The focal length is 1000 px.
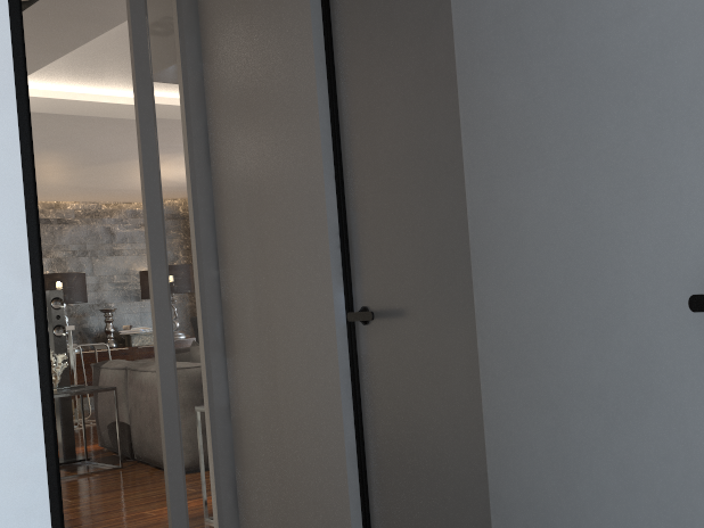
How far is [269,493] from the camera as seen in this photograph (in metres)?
3.85

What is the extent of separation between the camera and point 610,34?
1.72 meters

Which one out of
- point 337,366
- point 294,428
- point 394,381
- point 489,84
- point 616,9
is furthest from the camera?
point 294,428

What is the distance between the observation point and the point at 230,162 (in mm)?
4021

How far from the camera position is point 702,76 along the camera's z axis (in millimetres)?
1524

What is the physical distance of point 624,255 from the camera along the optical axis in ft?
5.60

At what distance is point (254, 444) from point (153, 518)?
5.08 feet

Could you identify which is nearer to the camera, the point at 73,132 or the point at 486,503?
the point at 486,503

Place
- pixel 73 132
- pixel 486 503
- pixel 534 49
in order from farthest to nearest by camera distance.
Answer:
pixel 73 132
pixel 486 503
pixel 534 49

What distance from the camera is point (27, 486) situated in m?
1.54

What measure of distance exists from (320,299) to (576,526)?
5.26 feet

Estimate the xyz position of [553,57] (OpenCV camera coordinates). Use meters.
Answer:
(0.38, -0.39, 1.86)

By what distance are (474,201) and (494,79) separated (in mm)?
263

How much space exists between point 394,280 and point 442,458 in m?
0.55

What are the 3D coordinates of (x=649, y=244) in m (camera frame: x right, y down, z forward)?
(0.50, -0.04, 1.65)

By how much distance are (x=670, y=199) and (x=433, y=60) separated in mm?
1237

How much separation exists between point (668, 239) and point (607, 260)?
0.53ft

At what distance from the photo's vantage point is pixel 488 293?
2101 mm

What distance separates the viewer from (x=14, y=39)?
161 centimetres

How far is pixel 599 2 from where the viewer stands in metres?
1.74

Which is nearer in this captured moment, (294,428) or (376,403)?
(376,403)

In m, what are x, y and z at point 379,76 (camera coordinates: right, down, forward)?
(0.09, -0.55, 2.99)

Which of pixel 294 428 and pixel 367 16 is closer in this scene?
pixel 367 16
